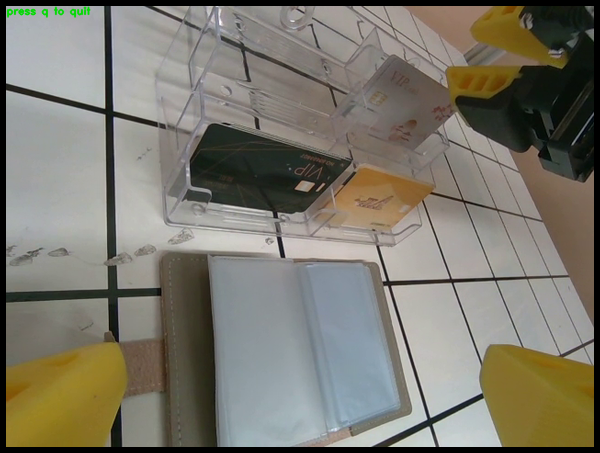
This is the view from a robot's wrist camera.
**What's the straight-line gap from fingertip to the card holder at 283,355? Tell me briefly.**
100 mm in a straight line.

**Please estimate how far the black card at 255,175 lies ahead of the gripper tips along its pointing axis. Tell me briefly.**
Around 123 mm forward.

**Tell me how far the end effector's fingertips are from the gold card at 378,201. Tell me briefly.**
About 188 mm from the gold card at 378,201.

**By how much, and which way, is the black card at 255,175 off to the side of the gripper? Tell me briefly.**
Around 26 mm left.

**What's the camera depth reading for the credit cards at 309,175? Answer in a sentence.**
It's roughly 216 mm from the lens.

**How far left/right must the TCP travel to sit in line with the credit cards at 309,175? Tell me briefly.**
5 mm right, more or less.

